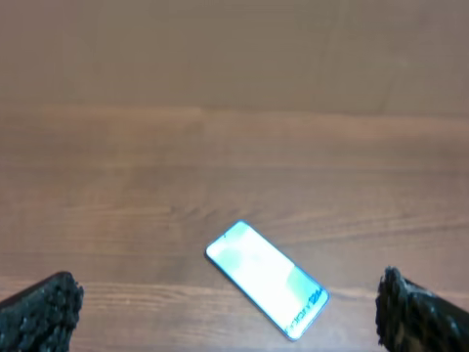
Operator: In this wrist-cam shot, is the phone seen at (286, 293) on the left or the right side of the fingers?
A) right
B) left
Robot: A
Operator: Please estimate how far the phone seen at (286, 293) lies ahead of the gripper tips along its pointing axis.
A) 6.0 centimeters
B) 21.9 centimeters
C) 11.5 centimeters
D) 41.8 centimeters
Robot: B
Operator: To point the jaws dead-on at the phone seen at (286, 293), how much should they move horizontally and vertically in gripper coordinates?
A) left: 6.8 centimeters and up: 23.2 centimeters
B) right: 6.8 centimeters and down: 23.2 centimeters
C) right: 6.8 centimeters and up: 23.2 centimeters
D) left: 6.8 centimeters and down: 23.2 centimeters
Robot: B
